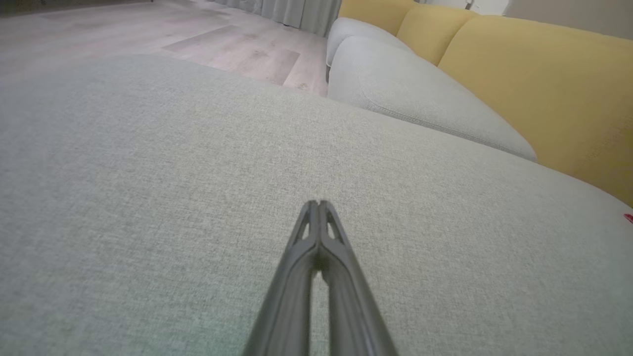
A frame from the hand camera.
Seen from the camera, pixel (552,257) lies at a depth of 215 millimetres.
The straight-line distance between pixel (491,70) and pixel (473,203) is 1091 millimetres.
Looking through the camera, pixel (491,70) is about 1002 millimetres away.
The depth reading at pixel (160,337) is 107 millimetres.
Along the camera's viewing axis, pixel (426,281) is 163 millimetres out.
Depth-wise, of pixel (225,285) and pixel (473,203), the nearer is pixel (225,285).
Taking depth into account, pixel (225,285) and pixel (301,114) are 225 millimetres apart.
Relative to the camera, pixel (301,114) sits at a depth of 300 millimetres.
